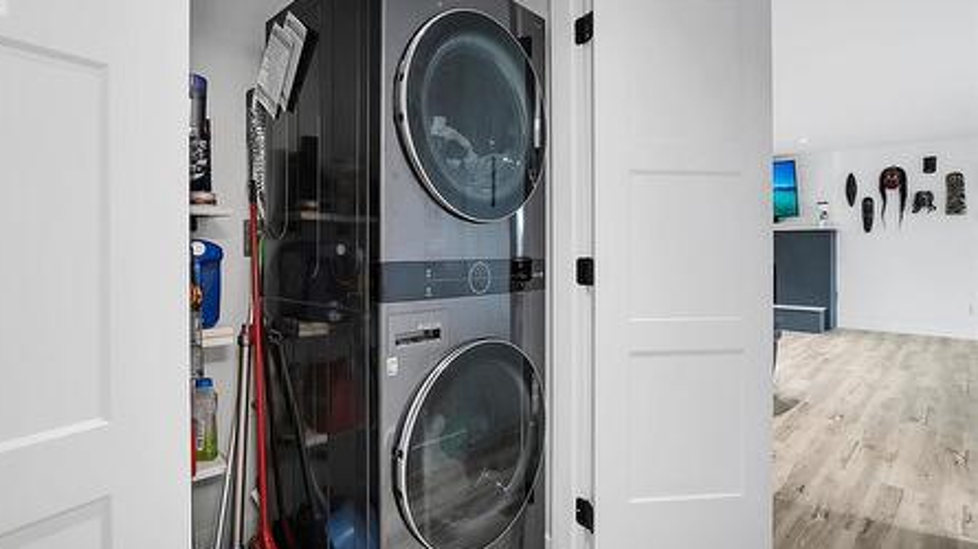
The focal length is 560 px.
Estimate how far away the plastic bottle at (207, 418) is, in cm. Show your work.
Edge pixels: (204, 377), (206, 462)
Physical size ~ 26.2 cm
Size in the image = sqrt((206 - 204)**2 + (462 - 377)**2) = 85 px
Distance = focal length * physical size / size in the image = 560 * 26.2 / 85 = 172.6 cm
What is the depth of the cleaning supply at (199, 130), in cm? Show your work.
Edge pixels: (194, 73), (196, 201)
Physical size ~ 38.2 cm
Size in the image = sqrt((196 - 194)**2 + (201 - 73)**2) = 128 px
Distance = focal length * physical size / size in the image = 560 * 38.2 / 128 = 167.1 cm
